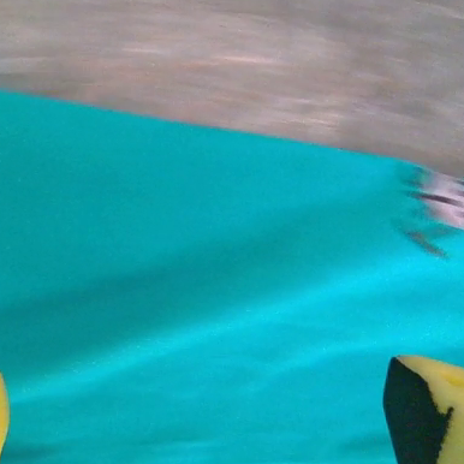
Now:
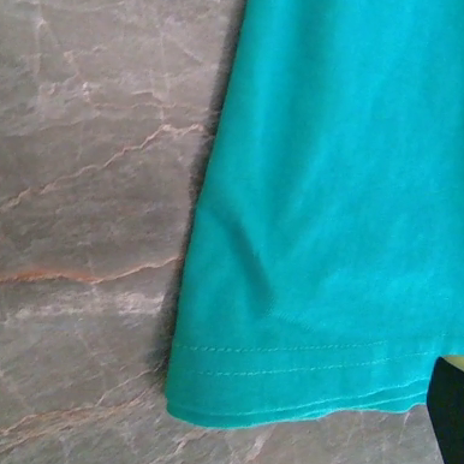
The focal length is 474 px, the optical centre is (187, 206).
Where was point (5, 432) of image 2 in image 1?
out of view
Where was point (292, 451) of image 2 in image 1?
out of view
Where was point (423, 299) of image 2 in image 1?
out of view
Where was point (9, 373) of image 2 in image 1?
out of view
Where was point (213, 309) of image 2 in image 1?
out of view
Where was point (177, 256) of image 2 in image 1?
out of view
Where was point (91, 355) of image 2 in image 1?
out of view
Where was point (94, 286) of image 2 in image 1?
out of view
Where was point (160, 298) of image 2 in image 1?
out of view
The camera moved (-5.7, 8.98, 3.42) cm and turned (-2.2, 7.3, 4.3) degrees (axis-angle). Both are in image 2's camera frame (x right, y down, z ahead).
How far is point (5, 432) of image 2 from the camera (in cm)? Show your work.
Same point in image 1: out of view, so can't triangulate
Estimated depth ≈ 12.3 cm
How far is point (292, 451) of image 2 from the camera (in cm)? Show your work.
Same point in image 1: out of view, so can't triangulate
Estimated depth ≈ 17.4 cm
